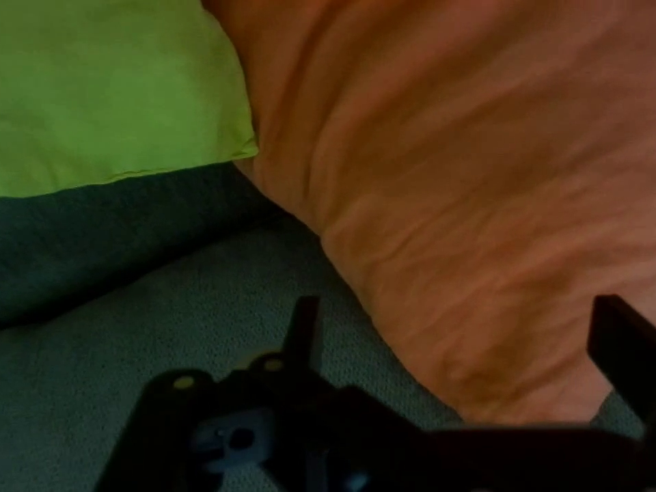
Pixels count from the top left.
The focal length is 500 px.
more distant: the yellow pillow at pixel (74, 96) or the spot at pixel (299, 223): The spot at pixel (299, 223).
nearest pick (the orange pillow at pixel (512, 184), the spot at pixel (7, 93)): The spot at pixel (7, 93).
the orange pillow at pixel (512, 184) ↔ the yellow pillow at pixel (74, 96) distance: 18.8 centimeters.
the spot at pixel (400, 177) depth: 24.2 centimeters.
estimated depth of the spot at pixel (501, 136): 22.6 centimeters.
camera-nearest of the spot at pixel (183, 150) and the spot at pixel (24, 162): The spot at pixel (24, 162).
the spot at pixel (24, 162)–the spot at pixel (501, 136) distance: 20.0 centimeters.
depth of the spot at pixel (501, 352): 25.1 centimeters.
